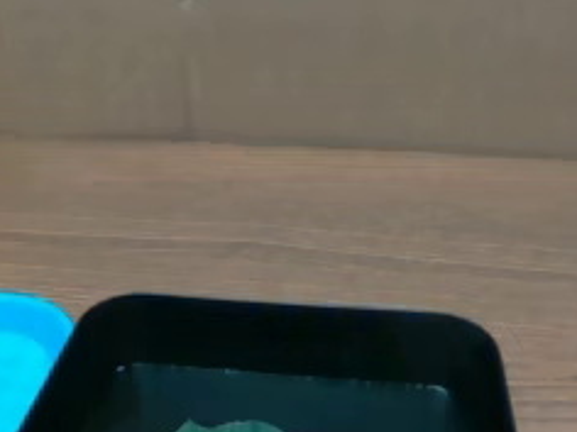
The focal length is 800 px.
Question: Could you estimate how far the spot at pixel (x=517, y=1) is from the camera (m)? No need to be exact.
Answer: 0.56 meters.

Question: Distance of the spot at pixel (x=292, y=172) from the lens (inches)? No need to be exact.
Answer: 24 inches.

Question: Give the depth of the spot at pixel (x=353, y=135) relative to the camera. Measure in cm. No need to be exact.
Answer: 63 centimeters.

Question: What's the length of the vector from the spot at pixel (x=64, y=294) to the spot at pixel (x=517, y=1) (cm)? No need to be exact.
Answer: 37 centimeters.

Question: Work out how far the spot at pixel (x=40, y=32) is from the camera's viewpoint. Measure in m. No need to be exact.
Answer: 0.62 meters.

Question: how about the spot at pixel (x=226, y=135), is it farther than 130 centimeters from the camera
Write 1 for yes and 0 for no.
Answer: 0

